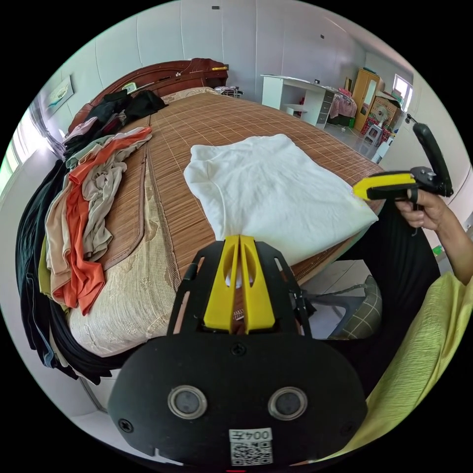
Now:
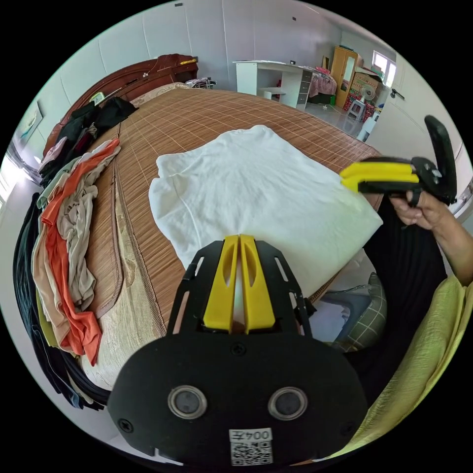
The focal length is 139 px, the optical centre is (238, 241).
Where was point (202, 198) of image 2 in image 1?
[229, 180]
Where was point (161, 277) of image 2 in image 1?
[183, 234]
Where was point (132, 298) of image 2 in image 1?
[149, 249]
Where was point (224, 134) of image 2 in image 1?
[250, 138]
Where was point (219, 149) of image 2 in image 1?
[245, 147]
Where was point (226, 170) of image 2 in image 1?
[250, 164]
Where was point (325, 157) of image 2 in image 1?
[332, 167]
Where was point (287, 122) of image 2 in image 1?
[303, 136]
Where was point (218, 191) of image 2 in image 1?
[242, 177]
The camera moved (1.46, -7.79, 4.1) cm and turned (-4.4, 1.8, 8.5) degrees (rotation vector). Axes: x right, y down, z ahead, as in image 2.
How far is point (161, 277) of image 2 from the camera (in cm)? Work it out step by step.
Same point in image 1: (183, 234)
Lens distortion: too large to triangulate
Depth ≈ 21.3 cm
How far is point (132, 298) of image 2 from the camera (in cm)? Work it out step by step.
Same point in image 1: (149, 249)
Lens distortion: too large to triangulate
Depth ≈ 19.6 cm
